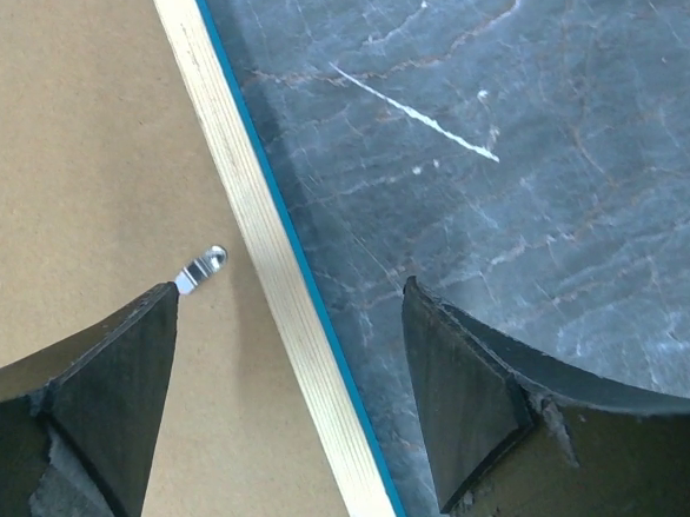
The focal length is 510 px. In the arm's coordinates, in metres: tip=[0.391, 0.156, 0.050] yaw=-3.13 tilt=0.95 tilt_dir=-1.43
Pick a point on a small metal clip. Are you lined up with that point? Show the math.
Small metal clip: at (204, 266)
Where the gripper would land if it went straight down: (301, 289)
Offset right in the picture ~ -0.039 m
Offset up in the picture ~ 0.007 m
Picture right, in the arm's axes = (cos(yaw), sin(yaw)) = (cos(-3.13), sin(-3.13)) = (-1.000, -0.012)
Picture up, in the arm's axes = (-sin(yaw), cos(yaw)) = (0.012, -1.000)
Move = offset right * picture right + offset up * picture up = -0.039 * (-1.000, -0.012) + 0.007 * (0.012, -1.000) = (0.039, -0.007) m
Target = tip + move = (0.391, 0.156) + (0.039, -0.007) = (0.430, 0.149) m
Distance to move = sqrt(0.039**2 + (-0.007)**2) = 0.040 m
Lined up (within 0.02 m)? 0.040 >= 0.02, so no
